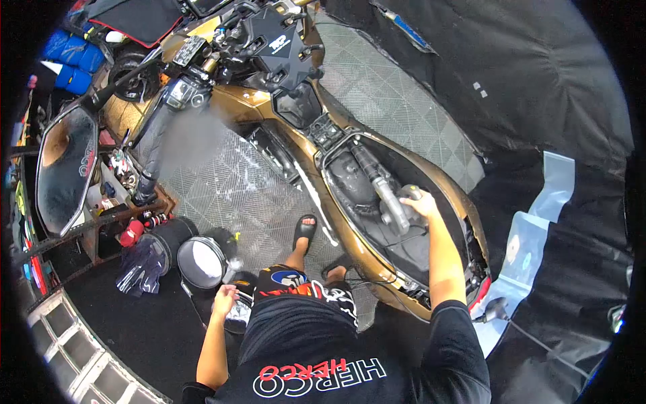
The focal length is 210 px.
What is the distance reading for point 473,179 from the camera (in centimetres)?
156.5

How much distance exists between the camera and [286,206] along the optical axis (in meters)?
1.374

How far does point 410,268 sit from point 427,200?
0.271m

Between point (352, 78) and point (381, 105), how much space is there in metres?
0.290

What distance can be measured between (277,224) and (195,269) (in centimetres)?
66.0

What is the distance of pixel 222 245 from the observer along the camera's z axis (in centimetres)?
134.0

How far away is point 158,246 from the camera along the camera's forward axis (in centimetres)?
89.7

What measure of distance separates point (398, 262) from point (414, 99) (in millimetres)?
1307

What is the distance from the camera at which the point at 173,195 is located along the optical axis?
127.7 cm

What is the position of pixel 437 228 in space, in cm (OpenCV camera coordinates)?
(31.7, 7.3, 51.5)

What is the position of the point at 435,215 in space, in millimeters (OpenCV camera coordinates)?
(334, 38, 558)

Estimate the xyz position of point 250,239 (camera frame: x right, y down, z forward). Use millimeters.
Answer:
(-513, 261, 1381)

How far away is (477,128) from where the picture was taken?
1379mm

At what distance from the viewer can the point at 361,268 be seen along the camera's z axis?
26.46 inches

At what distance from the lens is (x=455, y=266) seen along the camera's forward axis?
0.385 meters

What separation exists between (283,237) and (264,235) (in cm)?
13.2

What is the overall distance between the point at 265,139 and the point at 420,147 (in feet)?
3.730

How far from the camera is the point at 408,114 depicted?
54.75 inches
